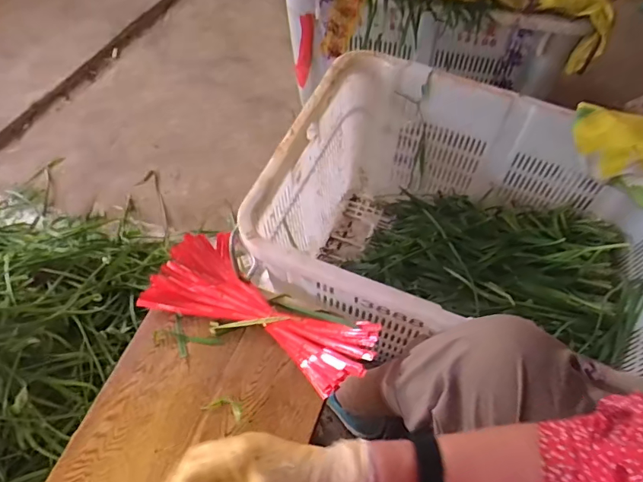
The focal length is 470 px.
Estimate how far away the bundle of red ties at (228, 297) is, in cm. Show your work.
Edges: (160, 267), (365, 371)
Real size ~ 34.7 cm
Size in the image = sqrt((365 - 160)**2 + (371 - 267)**2) = 230 px
Depth = focal length * real size / size in the image = 470 * 34.7 / 230 = 70.9 cm
